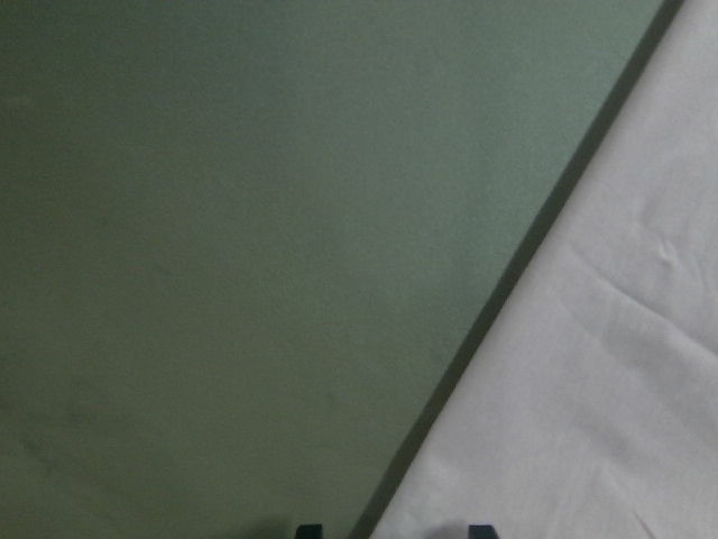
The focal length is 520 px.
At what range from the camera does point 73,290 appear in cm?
15.5

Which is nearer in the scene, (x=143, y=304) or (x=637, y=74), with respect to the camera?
(x=143, y=304)

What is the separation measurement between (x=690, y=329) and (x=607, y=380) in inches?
1.39

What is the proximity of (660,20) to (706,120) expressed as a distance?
0.125 feet

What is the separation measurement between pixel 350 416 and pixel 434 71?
114mm

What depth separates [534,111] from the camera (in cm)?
17.3

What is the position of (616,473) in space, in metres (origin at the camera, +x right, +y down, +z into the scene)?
(0.089, 0.069, 0.180)

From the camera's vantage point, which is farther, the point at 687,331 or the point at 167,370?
the point at 687,331

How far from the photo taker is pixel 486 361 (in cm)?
17.2

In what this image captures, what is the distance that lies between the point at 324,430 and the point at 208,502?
41mm

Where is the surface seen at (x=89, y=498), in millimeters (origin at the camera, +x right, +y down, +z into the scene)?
(-81, 67, 155)

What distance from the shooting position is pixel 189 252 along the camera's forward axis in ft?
0.52

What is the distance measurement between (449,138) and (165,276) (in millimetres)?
99

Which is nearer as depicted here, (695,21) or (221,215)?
(221,215)

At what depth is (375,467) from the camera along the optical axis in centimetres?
16.7

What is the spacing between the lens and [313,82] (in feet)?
0.54

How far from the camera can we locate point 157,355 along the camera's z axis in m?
0.16

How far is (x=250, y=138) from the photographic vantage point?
162mm

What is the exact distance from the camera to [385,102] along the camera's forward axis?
0.17 metres

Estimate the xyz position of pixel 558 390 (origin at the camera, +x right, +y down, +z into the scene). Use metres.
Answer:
(0.067, 0.040, 0.176)
